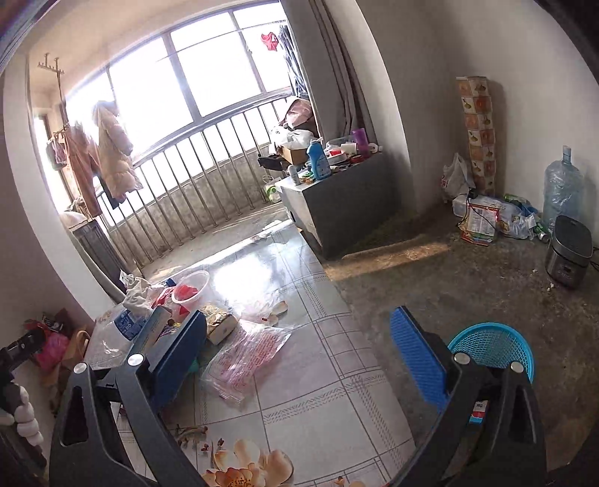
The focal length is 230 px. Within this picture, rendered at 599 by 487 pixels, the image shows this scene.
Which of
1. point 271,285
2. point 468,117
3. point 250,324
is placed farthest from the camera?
point 468,117

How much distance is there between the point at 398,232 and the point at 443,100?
91.3 cm

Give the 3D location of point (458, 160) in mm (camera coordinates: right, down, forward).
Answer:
(963, -522, 1046)

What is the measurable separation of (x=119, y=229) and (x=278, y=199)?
1.853m

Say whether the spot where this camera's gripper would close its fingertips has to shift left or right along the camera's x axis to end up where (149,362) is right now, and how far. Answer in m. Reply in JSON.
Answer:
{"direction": "left", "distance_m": 0.060}

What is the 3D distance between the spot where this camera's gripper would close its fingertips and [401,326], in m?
0.060

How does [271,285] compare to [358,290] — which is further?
[358,290]

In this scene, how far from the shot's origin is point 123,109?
1.612 metres

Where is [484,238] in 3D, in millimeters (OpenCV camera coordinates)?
(928, -46, 860)

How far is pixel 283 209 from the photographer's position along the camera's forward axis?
205.8cm

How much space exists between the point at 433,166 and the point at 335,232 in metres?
0.748

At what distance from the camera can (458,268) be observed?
0.817 metres

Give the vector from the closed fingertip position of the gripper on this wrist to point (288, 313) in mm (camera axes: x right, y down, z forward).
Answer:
(-12, 59, 200)

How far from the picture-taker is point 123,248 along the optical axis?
6.911 feet

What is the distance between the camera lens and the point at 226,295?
41.7 cm

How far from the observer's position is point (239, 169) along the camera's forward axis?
87.53 inches

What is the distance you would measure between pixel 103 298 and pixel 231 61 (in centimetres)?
254.2

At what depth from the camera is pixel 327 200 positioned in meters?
1.094

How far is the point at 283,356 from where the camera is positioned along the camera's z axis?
0.268 meters

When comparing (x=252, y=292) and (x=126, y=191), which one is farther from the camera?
(x=126, y=191)

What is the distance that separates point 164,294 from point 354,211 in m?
1.015

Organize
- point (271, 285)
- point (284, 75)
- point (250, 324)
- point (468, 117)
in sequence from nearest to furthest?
point (250, 324)
point (271, 285)
point (468, 117)
point (284, 75)

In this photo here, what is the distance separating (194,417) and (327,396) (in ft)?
0.573

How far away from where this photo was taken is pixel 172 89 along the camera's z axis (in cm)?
174.4

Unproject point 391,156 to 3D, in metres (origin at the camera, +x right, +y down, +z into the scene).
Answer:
(0.575, -0.556, 1.236)

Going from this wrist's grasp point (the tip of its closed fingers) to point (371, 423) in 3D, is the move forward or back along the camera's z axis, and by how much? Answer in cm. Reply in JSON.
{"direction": "forward", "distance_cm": 3.5}

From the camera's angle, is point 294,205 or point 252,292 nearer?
point 252,292
